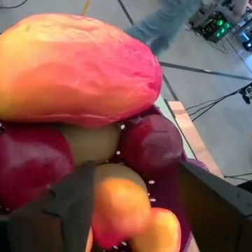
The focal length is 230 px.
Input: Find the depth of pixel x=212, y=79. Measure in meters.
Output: Approx. 3.515m.
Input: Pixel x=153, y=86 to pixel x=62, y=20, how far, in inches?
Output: Approx. 2.5in.
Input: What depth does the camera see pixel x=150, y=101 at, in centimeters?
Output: Approx. 14.4cm.
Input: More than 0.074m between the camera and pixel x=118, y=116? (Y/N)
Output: Y.
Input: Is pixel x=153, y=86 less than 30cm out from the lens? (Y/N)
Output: Y.
